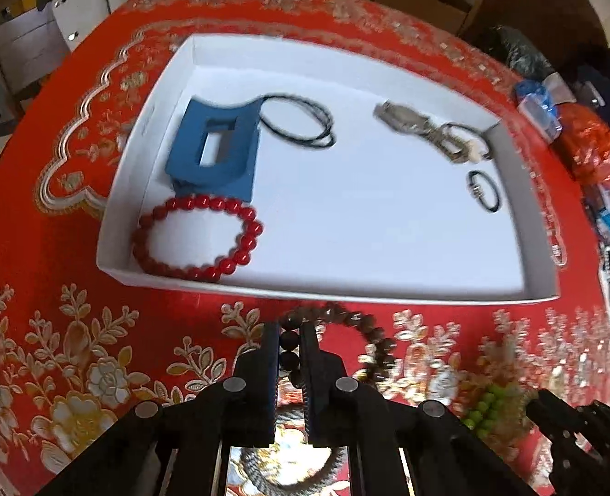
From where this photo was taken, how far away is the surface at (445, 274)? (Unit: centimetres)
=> 18.4 centimetres.
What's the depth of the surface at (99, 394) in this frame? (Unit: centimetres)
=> 10.8 centimetres.
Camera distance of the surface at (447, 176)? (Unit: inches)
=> 8.7 inches.
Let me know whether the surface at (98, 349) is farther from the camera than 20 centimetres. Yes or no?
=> No.
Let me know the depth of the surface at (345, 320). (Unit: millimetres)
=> 156 millimetres.
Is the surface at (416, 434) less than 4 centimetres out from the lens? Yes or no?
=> No.
